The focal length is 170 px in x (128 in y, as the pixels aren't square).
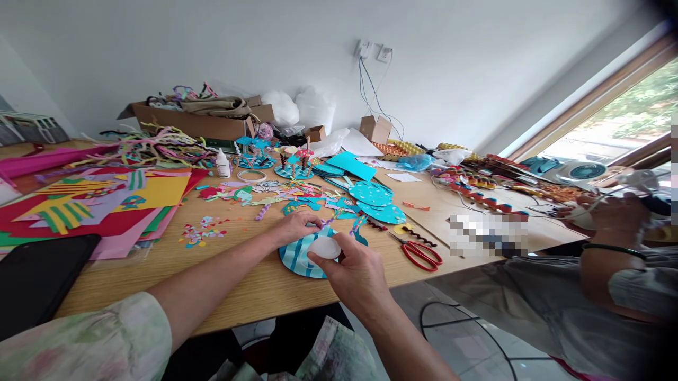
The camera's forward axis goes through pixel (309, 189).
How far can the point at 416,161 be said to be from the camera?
0.968m

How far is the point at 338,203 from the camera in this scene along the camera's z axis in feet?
1.591

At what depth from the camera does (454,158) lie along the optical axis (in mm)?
1183

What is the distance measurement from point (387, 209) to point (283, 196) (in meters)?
0.313

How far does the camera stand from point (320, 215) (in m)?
0.419

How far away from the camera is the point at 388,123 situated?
48.93 inches

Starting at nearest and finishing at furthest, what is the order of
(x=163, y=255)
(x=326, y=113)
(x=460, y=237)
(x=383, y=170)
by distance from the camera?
1. (x=163, y=255)
2. (x=460, y=237)
3. (x=383, y=170)
4. (x=326, y=113)

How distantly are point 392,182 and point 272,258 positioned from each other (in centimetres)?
65.2

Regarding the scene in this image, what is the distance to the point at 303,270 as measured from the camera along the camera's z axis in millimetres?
269

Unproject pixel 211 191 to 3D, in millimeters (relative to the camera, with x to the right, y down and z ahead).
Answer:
(-254, 7, 431)

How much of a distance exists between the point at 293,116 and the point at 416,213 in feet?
2.872

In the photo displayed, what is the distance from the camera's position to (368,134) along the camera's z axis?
3.838ft

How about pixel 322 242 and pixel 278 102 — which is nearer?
pixel 322 242

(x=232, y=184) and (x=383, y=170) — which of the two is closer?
(x=232, y=184)

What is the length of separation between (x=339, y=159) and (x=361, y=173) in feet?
0.457

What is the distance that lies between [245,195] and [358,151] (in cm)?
85.5

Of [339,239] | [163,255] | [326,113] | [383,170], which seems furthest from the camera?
[326,113]

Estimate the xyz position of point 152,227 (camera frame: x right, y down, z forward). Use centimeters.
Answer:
(-27.5, 8.9, 29.0)

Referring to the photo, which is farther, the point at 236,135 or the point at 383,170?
the point at 383,170

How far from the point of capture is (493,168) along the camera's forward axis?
1264 mm

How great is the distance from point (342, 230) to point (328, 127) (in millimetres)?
966

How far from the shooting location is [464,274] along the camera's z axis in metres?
0.640

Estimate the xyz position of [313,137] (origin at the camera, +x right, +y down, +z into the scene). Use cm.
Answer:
(2.0, -37.3, 89.9)
